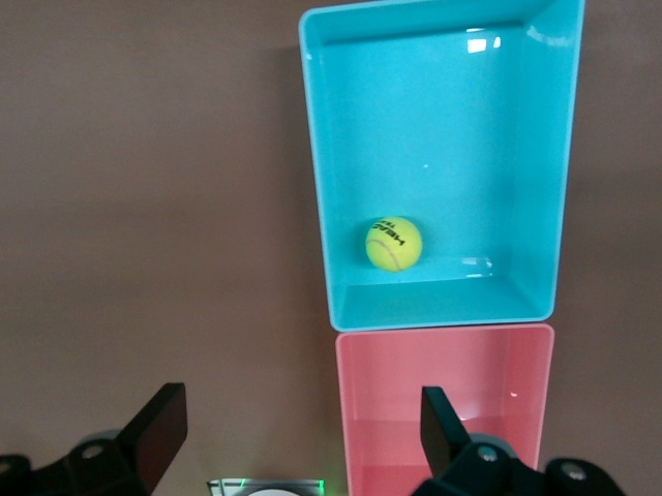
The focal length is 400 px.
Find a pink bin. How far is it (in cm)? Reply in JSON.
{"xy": [490, 369], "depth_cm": 57.0}
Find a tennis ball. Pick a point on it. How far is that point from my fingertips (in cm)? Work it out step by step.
Where the fingertips would meet: pixel (307, 395), depth ~ 16.4 cm
Tennis ball: pixel (394, 243), depth ~ 45.0 cm
Forward = object depth - fingertip depth = 45.0 - 16.4 = 28.6 cm
Right of the fingertips ~ 7.9 cm
Down from the fingertips ~ -6.7 cm
Straight-line distance = sqrt(forward**2 + right**2 + down**2) = sqrt(28.6**2 + 7.9**2 + (-6.7)**2) = 30.4 cm
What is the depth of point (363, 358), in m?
0.57
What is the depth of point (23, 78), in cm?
47.4
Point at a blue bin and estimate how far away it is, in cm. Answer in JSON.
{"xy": [440, 100], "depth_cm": 45.9}
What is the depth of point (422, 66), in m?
0.45
